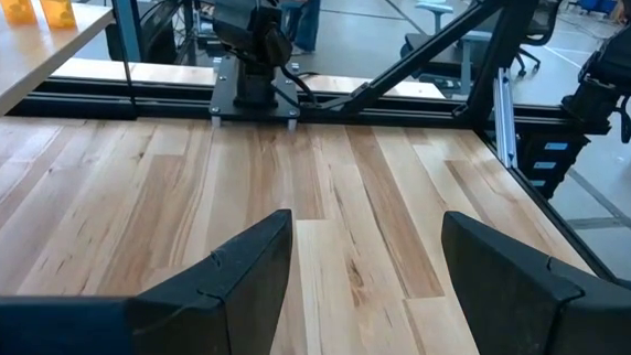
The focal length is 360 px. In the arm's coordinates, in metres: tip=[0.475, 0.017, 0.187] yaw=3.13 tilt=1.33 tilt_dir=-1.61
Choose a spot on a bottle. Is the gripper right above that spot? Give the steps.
Bottle: pixel (56, 7)
Where the gripper would land: below the picture
Error right in the picture ~ -0.276 m
Error up in the picture ~ 0.274 m
Picture right, in the arm's axes = (cos(yaw), sin(yaw)) = (cos(3.13), sin(3.13)) = (-1.000, 0.012)
Picture up, in the arm's axes = (-sin(yaw), cos(yaw)) = (-0.012, -1.000)
Move = error right * picture right + error up * picture up = -0.276 * (-1.000, 0.012) + 0.274 * (-0.012, -1.000) = (0.273, -0.277) m
Goal = tip + move = (0.475, 0.017) + (0.273, -0.277) = (0.748, -0.260) m
Length of the move = sqrt(0.273**2 + (-0.277)**2) = 0.389 m
Lined up (within 0.02 m)? 0.389 >= 0.02, so no
